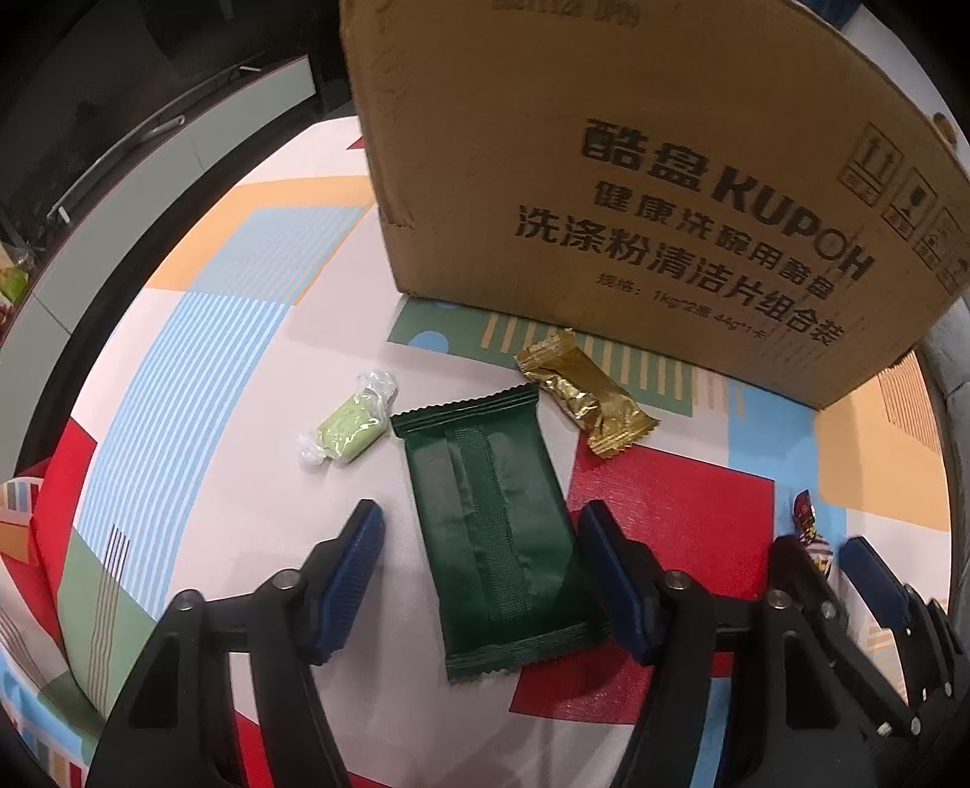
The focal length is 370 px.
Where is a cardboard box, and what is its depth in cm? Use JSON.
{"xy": [698, 182], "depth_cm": 7.4}
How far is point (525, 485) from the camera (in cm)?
11.8
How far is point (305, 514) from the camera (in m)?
0.123
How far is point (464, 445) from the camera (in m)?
0.123
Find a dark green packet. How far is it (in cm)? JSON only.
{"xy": [516, 600], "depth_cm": 10.3}
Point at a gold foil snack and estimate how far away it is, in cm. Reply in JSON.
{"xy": [601, 408], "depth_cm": 13.0}
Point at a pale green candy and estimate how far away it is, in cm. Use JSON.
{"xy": [351, 428], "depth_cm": 12.7}
